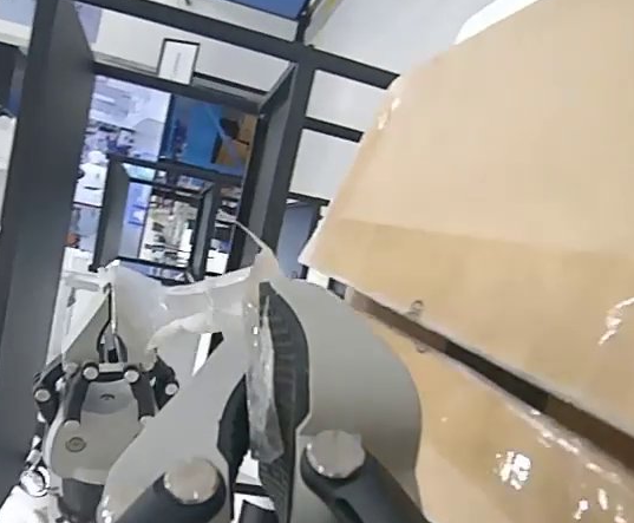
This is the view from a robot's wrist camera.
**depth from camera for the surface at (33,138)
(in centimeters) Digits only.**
68.9

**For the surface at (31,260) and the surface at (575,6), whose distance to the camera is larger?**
surface at (31,260)

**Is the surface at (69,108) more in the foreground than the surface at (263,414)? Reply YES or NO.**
NO

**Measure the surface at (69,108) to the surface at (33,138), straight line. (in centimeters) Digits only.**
15.4

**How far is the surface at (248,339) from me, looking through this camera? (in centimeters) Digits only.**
11.2

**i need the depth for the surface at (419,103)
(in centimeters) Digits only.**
28.5

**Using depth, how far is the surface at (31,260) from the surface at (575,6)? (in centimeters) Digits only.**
74.4

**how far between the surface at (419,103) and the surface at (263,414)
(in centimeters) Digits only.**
21.8

